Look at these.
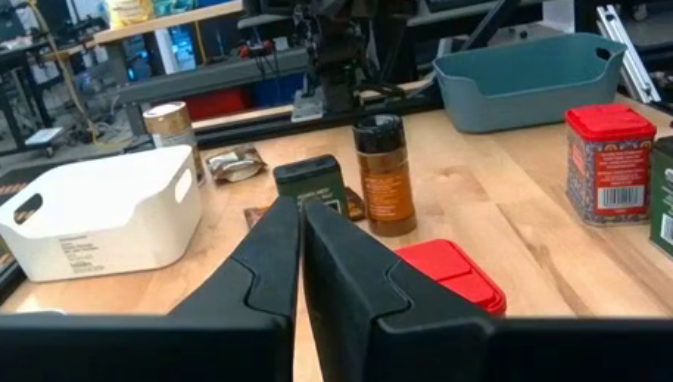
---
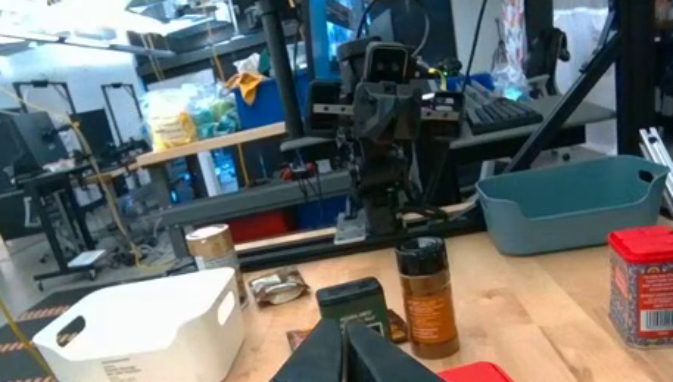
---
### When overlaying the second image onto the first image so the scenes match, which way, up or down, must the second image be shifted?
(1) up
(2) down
1

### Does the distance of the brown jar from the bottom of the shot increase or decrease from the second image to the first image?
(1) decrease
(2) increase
2

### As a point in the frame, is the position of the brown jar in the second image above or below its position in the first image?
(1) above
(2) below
2

